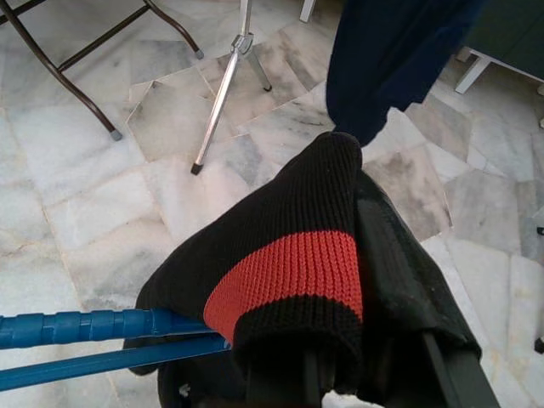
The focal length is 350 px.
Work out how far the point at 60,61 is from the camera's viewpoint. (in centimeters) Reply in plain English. From the look of it, the point at 60,61 is 112.7 centimetres from the camera.
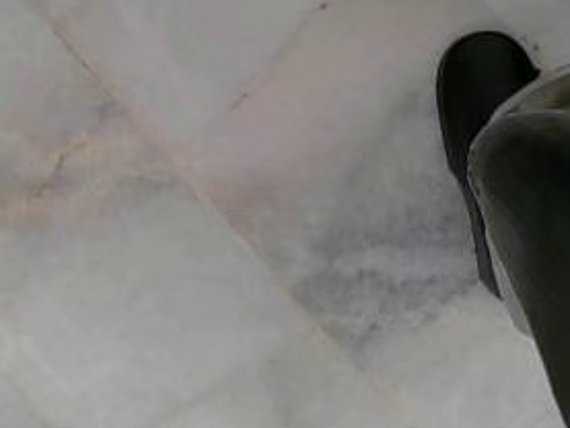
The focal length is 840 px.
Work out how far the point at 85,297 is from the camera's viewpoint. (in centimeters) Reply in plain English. From the look of it, the point at 85,297 is 68.2 centimetres from the camera.
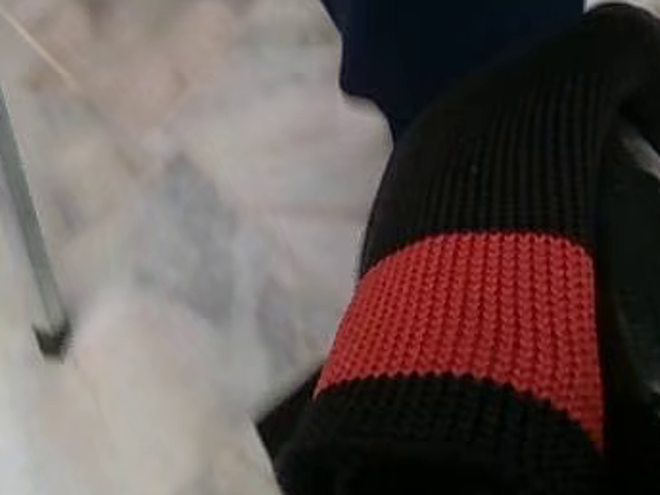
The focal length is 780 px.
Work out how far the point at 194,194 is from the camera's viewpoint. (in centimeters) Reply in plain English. From the look of it, the point at 194,194 is 83.9 centimetres from the camera.
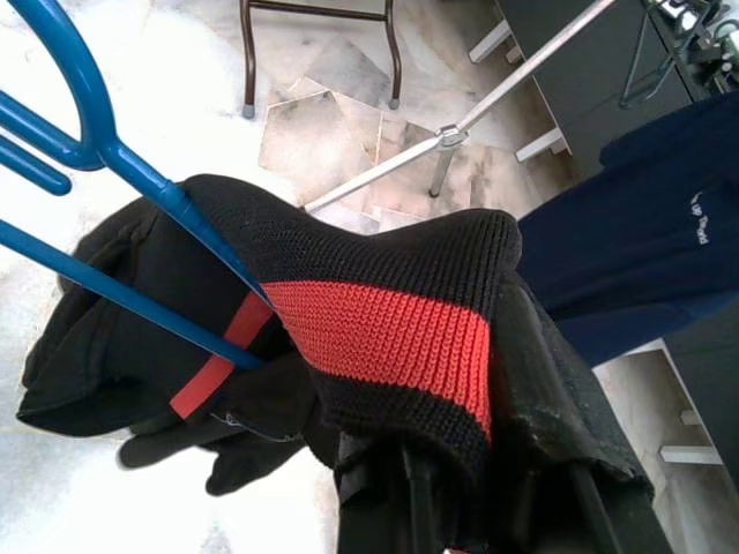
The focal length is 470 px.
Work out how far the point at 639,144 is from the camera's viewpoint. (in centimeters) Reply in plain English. From the look of it, the point at 639,144 is 82.7 centimetres from the camera.
